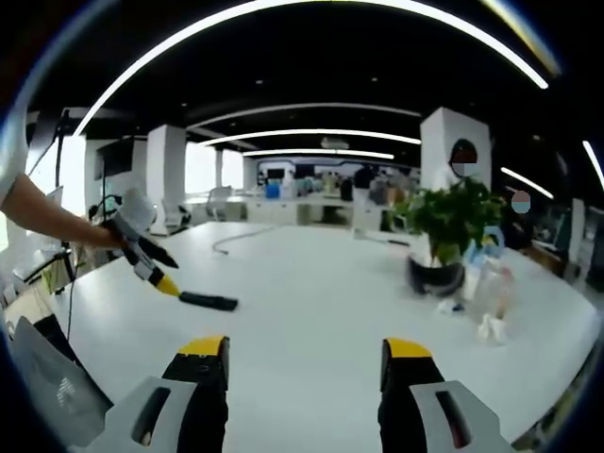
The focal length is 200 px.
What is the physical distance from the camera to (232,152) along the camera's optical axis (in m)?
4.960

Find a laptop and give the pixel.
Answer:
[52, 400]

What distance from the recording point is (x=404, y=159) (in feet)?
15.688

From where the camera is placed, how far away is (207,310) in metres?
0.368

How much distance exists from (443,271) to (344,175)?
4.956m

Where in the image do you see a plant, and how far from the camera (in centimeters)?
(444, 222), 41.8 centimeters

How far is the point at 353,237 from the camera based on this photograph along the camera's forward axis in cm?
97.6

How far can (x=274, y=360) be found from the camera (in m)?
0.263

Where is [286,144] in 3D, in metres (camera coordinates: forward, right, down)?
(4.933, -0.464, -2.701)

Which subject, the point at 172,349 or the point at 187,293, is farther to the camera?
the point at 187,293

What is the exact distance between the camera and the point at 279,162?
5.040 m

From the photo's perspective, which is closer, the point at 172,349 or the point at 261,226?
the point at 172,349

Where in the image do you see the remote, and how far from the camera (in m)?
[209,301], 0.383 m

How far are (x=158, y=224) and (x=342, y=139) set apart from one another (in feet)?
16.863

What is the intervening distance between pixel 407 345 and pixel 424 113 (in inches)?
163.56

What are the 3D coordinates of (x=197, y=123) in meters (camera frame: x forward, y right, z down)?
(3.533, -2.459, -2.818)

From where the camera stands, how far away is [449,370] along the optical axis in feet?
0.668

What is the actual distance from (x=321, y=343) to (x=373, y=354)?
0.089 metres

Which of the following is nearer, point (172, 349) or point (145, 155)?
point (172, 349)

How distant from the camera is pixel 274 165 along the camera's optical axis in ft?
16.645
